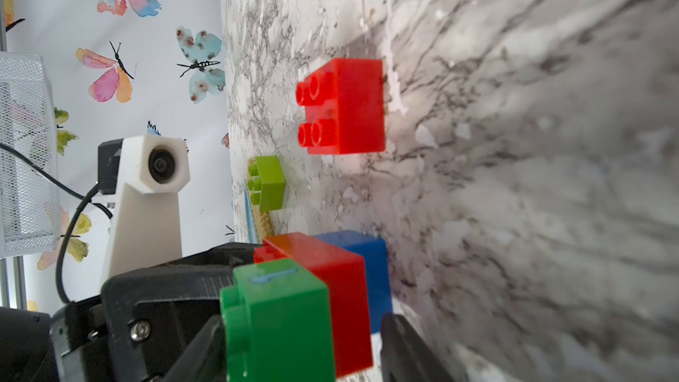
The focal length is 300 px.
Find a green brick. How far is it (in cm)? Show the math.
Location: (276, 312)
Edges: (226, 353), (332, 343)
Size in the image = sqrt((332 - 226)^2 + (353 - 343)^2) = 106 px
Physical size: about 2.5 cm
Distance = focal length * physical size / size in the image = 300 * 2.5 / 106 = 7.1 cm
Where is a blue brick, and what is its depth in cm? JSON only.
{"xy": [371, 247], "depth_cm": 11.3}
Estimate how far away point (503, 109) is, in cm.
6.7
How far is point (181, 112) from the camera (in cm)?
64.3
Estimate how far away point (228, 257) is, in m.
0.185
